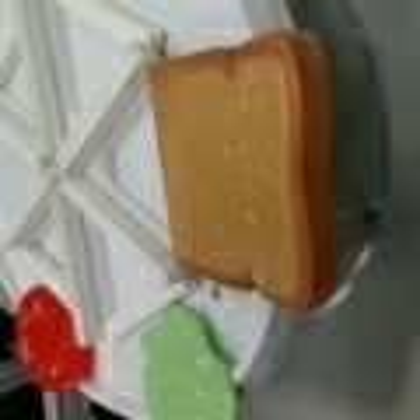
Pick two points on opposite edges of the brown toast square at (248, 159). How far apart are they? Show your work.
Actual size ≈ 7.6 cm
Edges: (235, 47), (265, 291)
Size in the image = √((265 − 235)² + (291 − 47)²) = 246 px
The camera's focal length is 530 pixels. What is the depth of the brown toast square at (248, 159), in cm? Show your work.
Distance from the camera = focal length × actual size ÷ size in the image = 530 × 7.6 ÷ 246 = 16.4 cm
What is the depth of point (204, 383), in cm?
23.0
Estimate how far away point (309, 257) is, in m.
0.154
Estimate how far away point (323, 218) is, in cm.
15.4
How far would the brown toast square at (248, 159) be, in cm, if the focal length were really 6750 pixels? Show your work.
Distance from the camera = focal length × actual size ÷ size in the image = 6750 × 7.6 ÷ 246 = 208.5 cm
